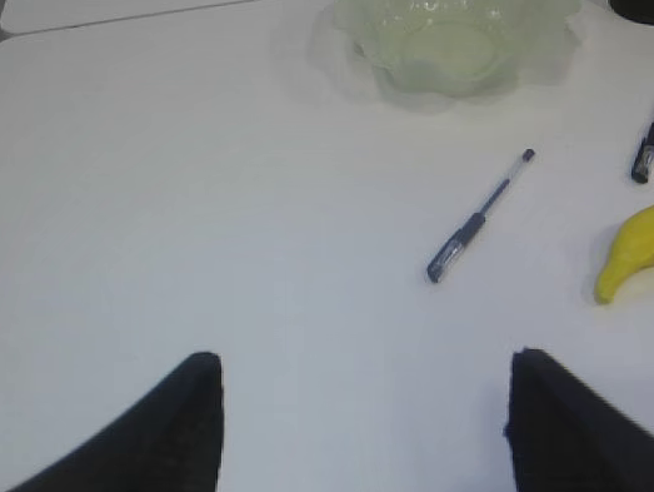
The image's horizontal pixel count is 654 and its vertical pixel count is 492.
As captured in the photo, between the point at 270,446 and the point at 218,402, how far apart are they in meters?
0.270

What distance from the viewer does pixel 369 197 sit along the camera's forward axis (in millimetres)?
483

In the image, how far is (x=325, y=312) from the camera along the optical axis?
42.3 centimetres

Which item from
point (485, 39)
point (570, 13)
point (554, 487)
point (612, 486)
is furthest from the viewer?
point (485, 39)

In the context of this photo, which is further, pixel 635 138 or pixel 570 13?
pixel 570 13

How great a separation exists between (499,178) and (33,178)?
15.27 inches

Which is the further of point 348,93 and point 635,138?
point 348,93

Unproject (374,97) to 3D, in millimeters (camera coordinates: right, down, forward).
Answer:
(43, -136, 557)

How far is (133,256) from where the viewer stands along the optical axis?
1.550ft

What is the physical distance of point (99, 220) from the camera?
49.7 cm

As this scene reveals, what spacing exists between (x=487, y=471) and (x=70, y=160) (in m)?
0.419

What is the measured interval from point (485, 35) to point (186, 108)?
29.4 centimetres

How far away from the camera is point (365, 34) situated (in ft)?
1.740

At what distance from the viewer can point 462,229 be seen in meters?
0.445

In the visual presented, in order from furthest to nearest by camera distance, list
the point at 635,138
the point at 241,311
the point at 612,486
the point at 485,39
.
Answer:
the point at 485,39, the point at 635,138, the point at 241,311, the point at 612,486

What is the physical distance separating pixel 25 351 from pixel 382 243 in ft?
0.837

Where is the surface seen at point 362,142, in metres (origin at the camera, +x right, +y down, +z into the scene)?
(0.030, -0.089, 0.522)

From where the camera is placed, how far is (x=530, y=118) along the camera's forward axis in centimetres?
51.9

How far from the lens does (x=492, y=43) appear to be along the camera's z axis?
1.902 ft

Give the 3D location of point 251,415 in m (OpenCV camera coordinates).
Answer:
(-0.046, 0.104, 0.384)

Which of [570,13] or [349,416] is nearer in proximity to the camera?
[349,416]

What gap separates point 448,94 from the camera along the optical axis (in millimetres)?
546

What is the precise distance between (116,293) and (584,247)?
0.336 m
